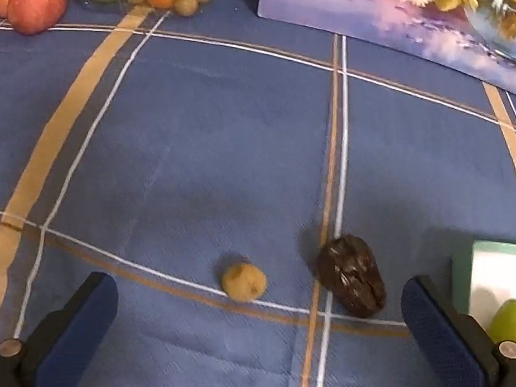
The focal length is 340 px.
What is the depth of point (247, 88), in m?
0.295
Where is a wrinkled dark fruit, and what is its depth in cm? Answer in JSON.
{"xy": [352, 277], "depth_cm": 19.6}
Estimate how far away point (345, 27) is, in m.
0.353
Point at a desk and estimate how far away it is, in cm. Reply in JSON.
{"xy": [168, 139], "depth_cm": 26.0}
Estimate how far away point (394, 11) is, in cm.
32.8
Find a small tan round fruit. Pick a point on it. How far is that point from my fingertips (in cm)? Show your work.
Where the fingertips would meet: at (255, 263), depth ≈ 13.1 cm
Small tan round fruit: at (244, 281), depth ≈ 19.7 cm
Ahead = object depth − fingertip depth = 19.7 − 13.1 = 6.6 cm
Right of the fingertips ≈ -0.7 cm
Down from the fingertips ≈ 2.9 cm
Total distance = √(ahead² + right² + down²) = √(6.6² + (-0.7)² + 2.9²) = 7.2 cm
